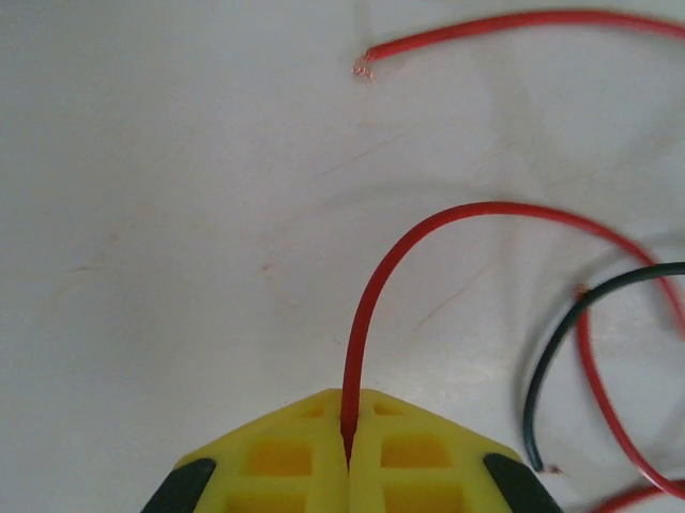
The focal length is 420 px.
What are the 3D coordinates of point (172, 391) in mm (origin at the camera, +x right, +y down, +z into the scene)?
(-50, 40, 123)

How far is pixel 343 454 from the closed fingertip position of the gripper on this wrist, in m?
0.029

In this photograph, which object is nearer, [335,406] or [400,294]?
[335,406]

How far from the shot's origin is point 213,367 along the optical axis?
0.398 ft

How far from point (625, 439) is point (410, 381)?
0.063 m

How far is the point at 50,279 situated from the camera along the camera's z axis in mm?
118

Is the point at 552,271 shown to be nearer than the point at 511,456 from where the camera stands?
No

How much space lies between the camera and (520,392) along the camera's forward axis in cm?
11.9

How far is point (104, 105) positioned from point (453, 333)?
111 millimetres

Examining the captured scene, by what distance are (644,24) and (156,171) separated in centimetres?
12.7

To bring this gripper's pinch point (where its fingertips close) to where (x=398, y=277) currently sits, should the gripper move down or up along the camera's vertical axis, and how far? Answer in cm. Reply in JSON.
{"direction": "up", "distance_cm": 2.9}

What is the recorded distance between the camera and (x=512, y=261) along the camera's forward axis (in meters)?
0.112

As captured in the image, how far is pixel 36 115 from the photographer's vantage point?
0.361 feet

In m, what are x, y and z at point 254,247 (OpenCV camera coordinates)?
(-0.024, -0.002, 0.114)

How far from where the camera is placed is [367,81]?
0.105 meters

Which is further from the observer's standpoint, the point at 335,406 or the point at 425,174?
the point at 425,174

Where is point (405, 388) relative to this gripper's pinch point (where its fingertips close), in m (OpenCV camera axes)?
(0.016, 0.003, 0.027)

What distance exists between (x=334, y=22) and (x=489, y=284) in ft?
0.256

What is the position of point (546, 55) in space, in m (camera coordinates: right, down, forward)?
(0.050, -0.049, 0.102)

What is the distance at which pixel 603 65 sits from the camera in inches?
4.02

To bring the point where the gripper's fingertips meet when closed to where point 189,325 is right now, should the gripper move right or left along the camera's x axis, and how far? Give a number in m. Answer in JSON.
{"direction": "left", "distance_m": 0.045}

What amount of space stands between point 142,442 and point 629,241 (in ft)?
0.494

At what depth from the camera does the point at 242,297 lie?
0.384ft

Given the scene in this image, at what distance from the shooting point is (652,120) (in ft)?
0.341

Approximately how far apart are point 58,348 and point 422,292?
0.107 metres
